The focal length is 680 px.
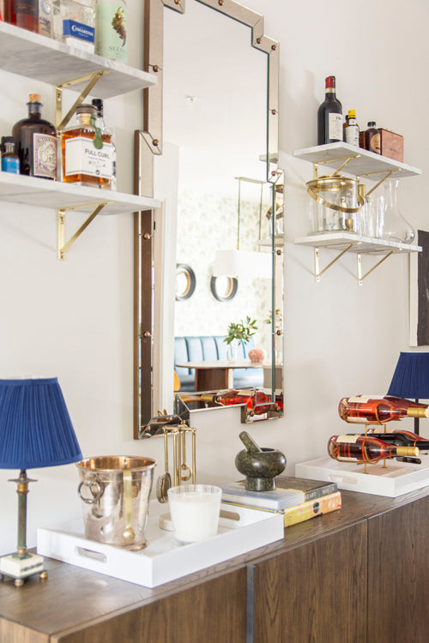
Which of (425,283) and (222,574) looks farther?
(425,283)

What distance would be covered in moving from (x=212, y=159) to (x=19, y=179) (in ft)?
2.61

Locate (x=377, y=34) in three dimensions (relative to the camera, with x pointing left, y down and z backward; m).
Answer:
(-0.67, -1.18, -2.79)

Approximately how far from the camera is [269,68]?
218cm

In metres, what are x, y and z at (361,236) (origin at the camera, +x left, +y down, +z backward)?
(-0.51, -0.30, -2.37)

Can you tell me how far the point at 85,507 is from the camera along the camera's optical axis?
1.39 metres

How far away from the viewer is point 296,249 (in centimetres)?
234

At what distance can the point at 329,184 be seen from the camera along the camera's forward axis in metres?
2.27

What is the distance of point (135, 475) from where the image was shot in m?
1.36

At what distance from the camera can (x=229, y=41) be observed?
2.04m

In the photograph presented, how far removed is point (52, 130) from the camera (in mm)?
1407

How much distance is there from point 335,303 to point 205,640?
1481 mm

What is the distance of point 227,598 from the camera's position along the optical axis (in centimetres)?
136

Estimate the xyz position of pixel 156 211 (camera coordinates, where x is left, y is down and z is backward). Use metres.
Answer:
(0.15, -0.29, -1.81)

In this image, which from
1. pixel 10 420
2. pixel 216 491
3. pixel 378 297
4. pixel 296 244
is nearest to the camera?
pixel 10 420

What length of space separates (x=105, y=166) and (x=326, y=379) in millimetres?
1335

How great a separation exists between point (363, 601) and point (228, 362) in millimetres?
746

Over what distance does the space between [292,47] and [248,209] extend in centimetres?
66

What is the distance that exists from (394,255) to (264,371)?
1072 millimetres

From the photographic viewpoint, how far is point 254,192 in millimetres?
2119

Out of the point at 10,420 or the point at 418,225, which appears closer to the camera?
the point at 10,420

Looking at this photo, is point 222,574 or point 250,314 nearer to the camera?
point 222,574

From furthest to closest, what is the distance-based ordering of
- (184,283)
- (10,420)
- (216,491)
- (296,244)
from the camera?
1. (296,244)
2. (184,283)
3. (216,491)
4. (10,420)
